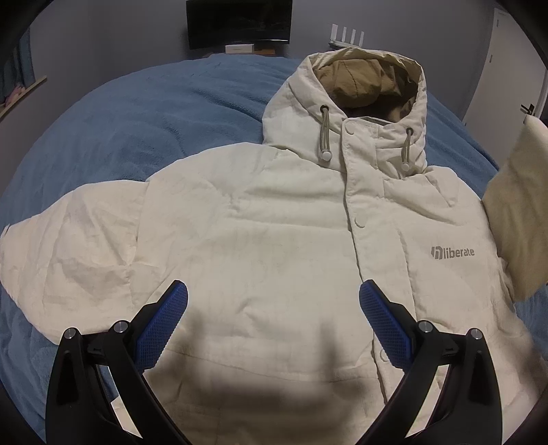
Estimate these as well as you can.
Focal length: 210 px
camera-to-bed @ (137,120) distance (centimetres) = 32
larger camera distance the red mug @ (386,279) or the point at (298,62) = No red mug visible.
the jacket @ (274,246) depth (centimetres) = 19
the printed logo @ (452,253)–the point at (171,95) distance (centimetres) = 60
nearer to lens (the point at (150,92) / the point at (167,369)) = point at (167,369)
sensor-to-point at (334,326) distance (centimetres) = 15
